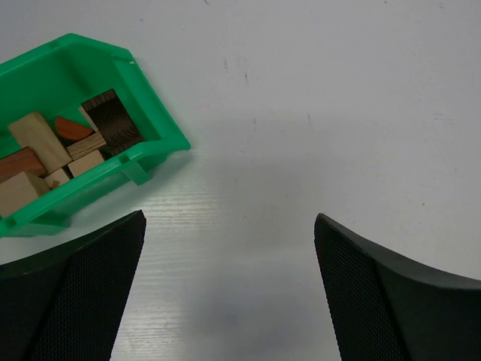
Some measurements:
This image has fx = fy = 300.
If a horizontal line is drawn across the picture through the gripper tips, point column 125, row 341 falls below it.
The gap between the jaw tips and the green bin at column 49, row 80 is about 8.6 inches.
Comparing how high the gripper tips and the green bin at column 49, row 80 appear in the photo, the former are lower.
